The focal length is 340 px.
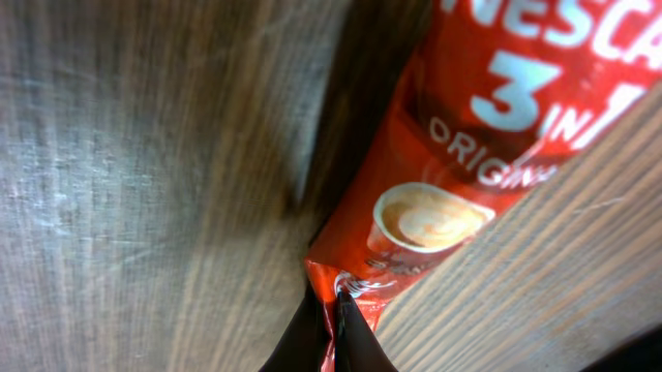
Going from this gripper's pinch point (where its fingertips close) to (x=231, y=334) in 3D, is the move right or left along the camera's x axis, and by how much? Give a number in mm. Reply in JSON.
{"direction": "left", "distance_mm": 30}

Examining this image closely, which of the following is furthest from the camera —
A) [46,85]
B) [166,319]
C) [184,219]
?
[166,319]

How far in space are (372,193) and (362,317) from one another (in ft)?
0.100

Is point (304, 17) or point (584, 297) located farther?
point (584, 297)

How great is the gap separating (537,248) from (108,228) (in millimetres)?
119

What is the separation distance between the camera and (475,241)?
9.7 cm

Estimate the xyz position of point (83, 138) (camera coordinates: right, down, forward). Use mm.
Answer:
(-41, -8, 55)

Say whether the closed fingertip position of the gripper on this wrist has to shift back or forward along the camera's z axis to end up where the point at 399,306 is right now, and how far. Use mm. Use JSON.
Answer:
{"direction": "forward", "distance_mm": 18}

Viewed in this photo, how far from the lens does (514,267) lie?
0.112m

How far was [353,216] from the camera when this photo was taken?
0.068m

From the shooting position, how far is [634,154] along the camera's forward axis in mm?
86

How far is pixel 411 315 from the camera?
11.9 centimetres

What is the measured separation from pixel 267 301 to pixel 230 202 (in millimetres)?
39

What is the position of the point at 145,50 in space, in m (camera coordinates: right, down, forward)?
(-0.026, -0.020, 0.048)

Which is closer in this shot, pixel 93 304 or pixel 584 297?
pixel 93 304

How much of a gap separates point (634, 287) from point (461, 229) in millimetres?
144

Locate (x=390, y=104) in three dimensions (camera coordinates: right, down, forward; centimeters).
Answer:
(1.1, -1.4, 5.8)

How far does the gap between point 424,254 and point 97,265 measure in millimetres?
71

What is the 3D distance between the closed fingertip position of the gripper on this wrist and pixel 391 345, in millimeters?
53

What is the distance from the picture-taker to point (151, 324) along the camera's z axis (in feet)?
0.301

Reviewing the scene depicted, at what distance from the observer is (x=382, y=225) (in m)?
0.064

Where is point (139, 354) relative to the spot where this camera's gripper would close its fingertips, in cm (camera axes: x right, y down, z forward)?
(-5.7, 1.7, 0.6)

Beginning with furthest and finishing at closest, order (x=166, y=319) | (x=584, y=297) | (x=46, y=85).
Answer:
(x=584, y=297), (x=166, y=319), (x=46, y=85)

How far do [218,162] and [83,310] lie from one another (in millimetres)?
57

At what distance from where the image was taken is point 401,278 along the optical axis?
0.253ft

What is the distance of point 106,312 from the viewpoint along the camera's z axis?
0.277ft

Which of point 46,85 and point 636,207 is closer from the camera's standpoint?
point 46,85
